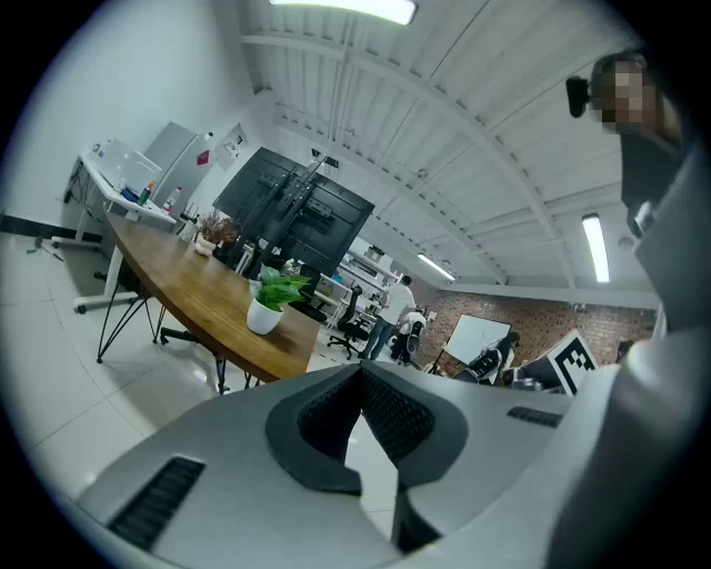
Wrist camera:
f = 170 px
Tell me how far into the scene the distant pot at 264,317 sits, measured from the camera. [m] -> Approximately 0.41 meters
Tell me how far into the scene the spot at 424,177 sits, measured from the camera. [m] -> Approximately 2.12 meters
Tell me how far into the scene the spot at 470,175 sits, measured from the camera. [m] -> Approximately 1.66 meters
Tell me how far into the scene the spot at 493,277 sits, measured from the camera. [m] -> Approximately 3.33 meters
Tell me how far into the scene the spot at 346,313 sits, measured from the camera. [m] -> Approximately 2.87 meters
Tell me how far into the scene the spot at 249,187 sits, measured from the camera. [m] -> Approximately 1.10 meters
